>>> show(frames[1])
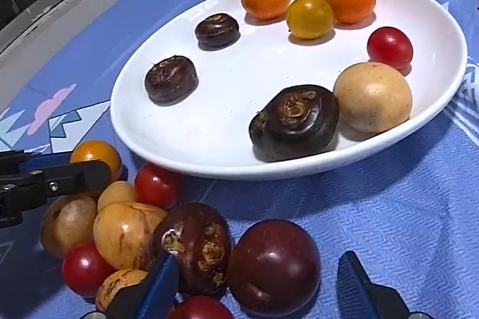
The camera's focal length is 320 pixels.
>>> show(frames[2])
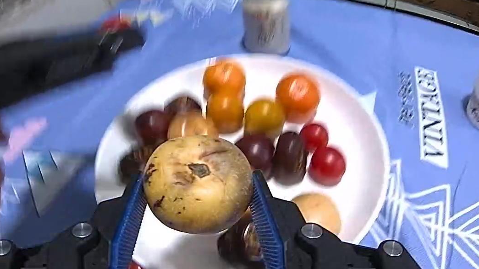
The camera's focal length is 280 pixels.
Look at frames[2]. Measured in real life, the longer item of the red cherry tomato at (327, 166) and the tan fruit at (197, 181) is the tan fruit.
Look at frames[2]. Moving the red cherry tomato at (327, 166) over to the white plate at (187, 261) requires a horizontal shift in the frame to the left.
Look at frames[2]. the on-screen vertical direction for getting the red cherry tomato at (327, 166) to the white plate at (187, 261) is down
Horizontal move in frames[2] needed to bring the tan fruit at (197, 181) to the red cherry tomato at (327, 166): right.
